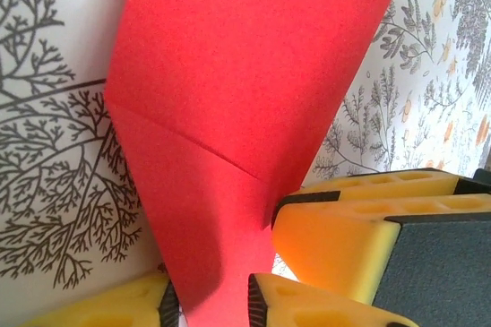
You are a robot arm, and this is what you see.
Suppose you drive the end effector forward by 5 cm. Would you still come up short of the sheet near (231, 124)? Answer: nope
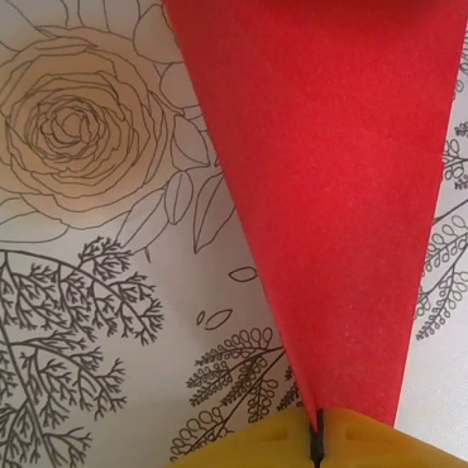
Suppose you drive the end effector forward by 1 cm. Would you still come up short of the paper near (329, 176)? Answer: yep
